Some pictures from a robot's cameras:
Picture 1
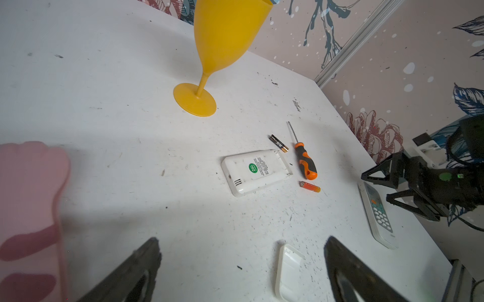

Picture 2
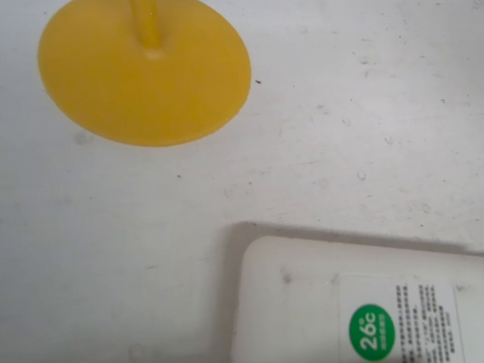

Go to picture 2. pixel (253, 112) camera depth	14cm
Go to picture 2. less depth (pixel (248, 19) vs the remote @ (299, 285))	the remote @ (299, 285)
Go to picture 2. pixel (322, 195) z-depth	13cm
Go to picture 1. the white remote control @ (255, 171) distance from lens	25cm
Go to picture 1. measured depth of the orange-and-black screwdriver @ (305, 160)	33cm
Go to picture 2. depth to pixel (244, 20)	16cm
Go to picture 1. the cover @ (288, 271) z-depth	20cm
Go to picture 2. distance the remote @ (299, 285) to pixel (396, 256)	3cm
